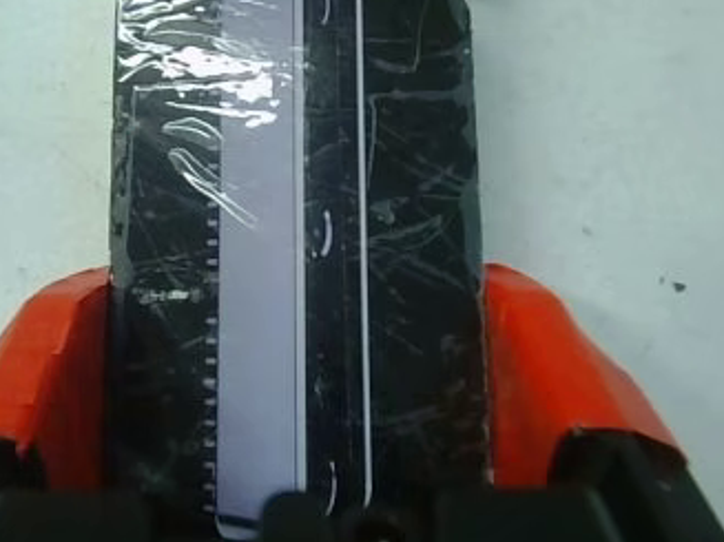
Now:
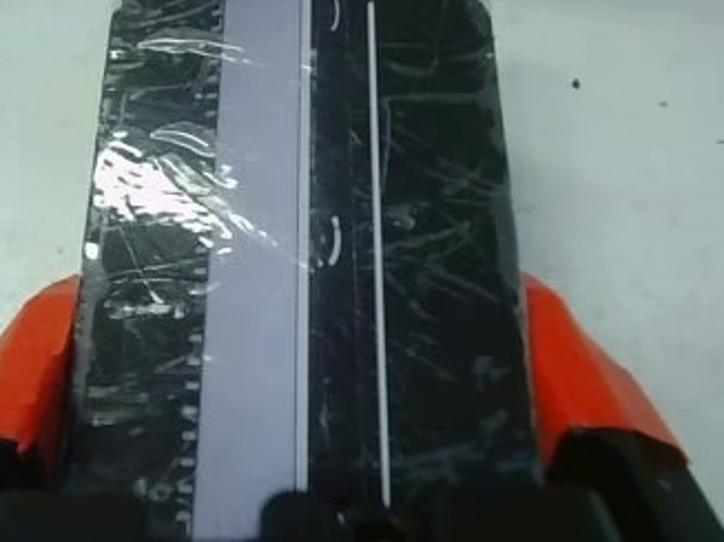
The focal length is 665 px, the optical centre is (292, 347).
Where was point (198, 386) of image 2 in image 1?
moved
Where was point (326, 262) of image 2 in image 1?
moved
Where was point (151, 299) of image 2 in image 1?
moved
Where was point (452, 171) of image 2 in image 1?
moved
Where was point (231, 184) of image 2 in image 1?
moved
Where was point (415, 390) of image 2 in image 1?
moved
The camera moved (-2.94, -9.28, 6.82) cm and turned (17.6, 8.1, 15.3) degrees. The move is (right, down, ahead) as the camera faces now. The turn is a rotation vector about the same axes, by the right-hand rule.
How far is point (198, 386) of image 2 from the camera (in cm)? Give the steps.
Same point in image 1: it moved, so can't triangulate
Estimated depth ≈ 9.4 cm
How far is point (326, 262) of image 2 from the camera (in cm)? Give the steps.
Same point in image 1: it moved, so can't triangulate
Estimated depth ≈ 9.9 cm
